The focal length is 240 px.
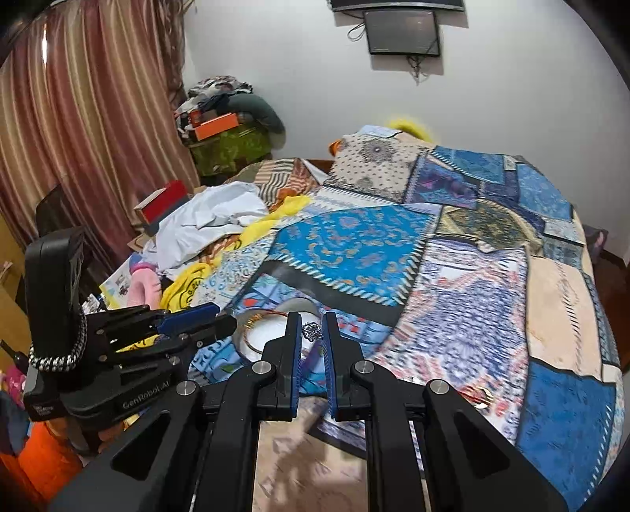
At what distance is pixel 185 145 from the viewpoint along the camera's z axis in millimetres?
1475

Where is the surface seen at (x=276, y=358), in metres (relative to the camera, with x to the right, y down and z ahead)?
(-0.011, 0.036, 0.085)

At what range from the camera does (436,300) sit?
0.256 m

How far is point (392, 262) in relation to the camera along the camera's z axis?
319 millimetres

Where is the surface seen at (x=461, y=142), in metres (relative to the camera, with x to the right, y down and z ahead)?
(0.898, -0.684, 1.084)

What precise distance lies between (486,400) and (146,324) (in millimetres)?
291

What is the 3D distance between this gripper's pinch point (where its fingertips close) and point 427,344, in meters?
0.131

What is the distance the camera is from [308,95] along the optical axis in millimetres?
1338

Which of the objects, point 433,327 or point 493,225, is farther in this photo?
point 493,225

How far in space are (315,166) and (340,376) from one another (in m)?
1.062

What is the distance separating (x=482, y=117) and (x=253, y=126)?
4.838ft

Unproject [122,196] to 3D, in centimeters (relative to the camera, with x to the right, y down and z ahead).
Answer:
(-128.0, -44.1, 128.7)

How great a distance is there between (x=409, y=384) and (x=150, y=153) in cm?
191.4

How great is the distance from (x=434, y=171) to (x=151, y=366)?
699mm

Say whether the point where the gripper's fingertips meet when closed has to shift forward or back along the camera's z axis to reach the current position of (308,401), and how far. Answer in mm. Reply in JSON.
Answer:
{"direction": "forward", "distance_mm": 55}

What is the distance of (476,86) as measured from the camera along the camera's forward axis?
2.631ft

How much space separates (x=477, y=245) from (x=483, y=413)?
263mm

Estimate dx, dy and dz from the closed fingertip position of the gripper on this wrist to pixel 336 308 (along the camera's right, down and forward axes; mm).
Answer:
(35, 23, 167)

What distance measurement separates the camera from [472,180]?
55.3cm

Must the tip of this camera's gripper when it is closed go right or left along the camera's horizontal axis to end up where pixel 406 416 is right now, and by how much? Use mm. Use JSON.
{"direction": "right", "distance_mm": 27}

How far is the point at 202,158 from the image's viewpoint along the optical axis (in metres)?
1.516

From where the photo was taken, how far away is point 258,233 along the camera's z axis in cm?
52.6

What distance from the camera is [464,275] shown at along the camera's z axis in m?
0.271

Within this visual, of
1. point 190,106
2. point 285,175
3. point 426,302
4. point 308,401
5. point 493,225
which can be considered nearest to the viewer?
point 308,401

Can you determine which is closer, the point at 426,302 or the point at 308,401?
the point at 308,401

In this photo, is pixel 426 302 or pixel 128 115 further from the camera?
pixel 128 115

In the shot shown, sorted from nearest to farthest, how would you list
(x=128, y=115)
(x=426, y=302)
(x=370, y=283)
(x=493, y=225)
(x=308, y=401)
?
(x=308, y=401)
(x=426, y=302)
(x=370, y=283)
(x=493, y=225)
(x=128, y=115)
